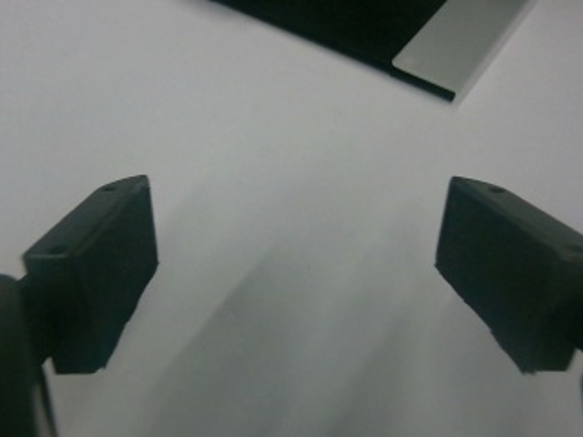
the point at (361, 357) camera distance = 111 mm.
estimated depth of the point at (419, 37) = 181 mm.
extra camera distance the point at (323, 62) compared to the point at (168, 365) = 64 mm.
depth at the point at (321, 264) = 126 mm.
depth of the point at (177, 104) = 167 mm.
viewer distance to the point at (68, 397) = 108 mm.
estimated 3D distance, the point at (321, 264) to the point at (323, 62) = 98 mm.
